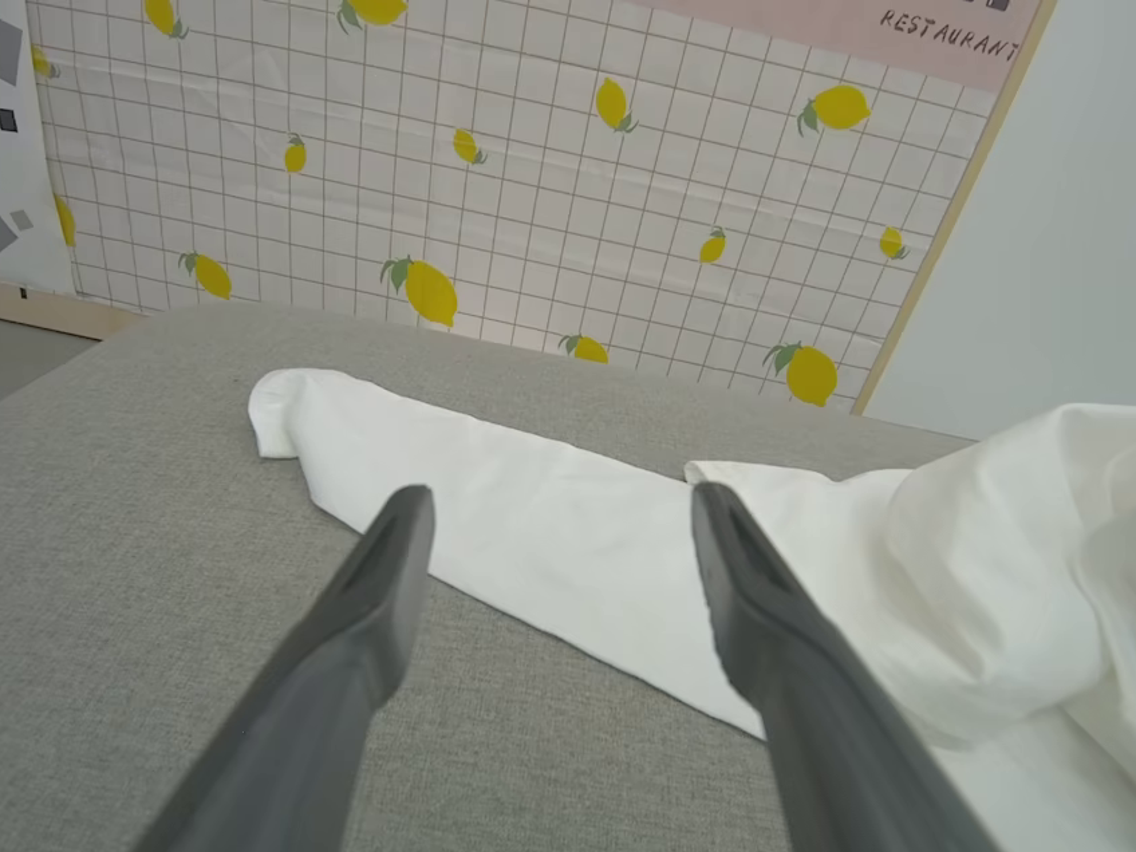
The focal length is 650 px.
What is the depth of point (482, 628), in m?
0.243
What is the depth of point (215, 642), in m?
0.222
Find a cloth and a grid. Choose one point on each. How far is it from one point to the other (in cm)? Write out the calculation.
Cloth: pixel (1046, 574), depth: about 25.4 cm
Grid: pixel (564, 229), depth: about 91.8 cm
Gap in the image plane: about 40.4 cm
Depth gap = 91.8 - 25.4 = 66.4 cm
Distance = sqrt(gap in the image plane^2 + depth gap^2) = sqrt(40.4^2 + 66.4^2) = 77.7 cm
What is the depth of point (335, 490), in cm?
28.5
